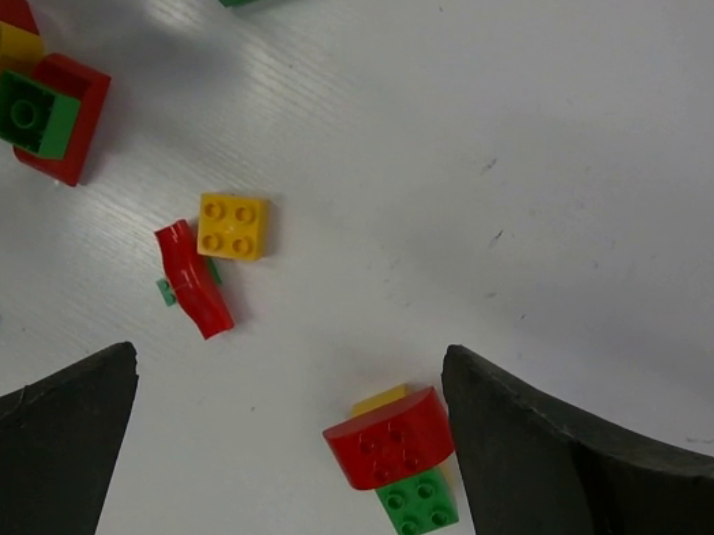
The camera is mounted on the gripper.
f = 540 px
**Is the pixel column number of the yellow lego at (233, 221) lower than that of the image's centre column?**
yes

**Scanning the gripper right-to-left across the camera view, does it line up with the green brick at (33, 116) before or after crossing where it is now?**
after

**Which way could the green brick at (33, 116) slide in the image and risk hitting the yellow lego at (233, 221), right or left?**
right

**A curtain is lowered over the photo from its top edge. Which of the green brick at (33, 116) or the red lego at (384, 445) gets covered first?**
the green brick

